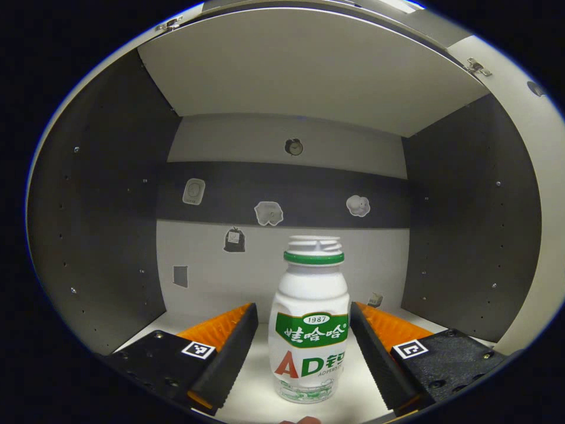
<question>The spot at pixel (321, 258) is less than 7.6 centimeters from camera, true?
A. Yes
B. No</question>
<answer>B</answer>
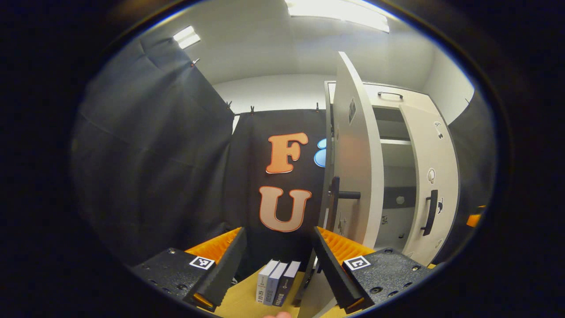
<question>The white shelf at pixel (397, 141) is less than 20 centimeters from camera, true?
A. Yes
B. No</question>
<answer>B</answer>
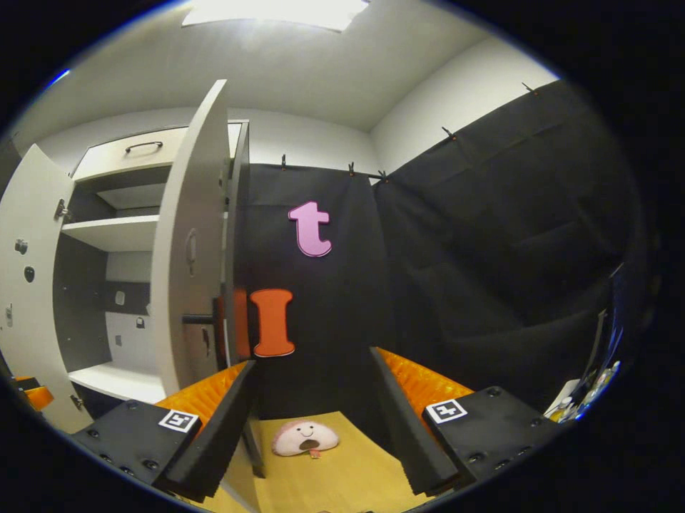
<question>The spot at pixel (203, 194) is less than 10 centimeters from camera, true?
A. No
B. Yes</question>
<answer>A</answer>
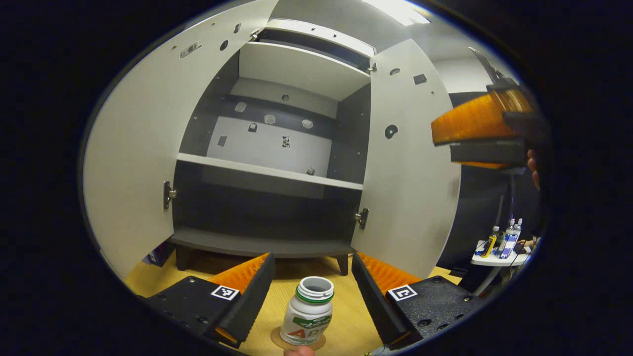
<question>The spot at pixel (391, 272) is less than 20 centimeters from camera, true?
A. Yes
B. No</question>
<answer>A</answer>
